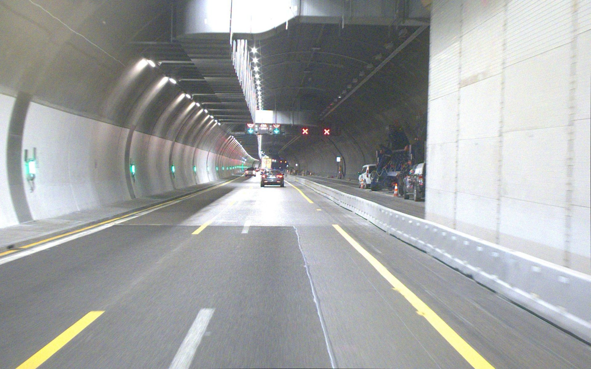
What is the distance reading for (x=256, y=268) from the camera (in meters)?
15.6

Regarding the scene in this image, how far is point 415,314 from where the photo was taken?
10850mm

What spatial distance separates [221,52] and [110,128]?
5216mm

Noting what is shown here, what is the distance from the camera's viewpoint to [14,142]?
24.8 metres

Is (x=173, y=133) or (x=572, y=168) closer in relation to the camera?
(x=572, y=168)

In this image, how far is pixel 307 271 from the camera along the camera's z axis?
15.2 meters

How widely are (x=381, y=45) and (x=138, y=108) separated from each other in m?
16.3

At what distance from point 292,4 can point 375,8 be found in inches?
94.9

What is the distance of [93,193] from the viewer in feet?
113

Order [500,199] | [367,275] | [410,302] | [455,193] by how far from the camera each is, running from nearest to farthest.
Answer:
[410,302], [367,275], [500,199], [455,193]

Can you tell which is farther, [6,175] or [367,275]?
[6,175]

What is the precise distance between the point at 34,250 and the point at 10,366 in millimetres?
10796

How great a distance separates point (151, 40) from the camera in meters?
32.8

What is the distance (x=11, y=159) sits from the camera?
2449 centimetres

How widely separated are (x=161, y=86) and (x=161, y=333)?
3529 centimetres

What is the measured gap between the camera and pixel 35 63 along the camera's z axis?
80.7 ft

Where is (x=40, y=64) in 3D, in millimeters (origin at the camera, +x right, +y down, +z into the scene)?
(-5999, -2747, 24995)

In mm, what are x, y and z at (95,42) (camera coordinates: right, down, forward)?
(-5338, -3722, 28495)

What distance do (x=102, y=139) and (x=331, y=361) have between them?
2947 cm

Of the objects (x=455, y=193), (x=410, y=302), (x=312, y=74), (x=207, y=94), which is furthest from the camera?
(x=312, y=74)

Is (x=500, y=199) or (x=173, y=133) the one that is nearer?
(x=500, y=199)

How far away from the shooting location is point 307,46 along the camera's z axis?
58482 mm

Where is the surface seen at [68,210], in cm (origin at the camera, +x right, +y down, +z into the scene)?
(-637, 84, 2987)
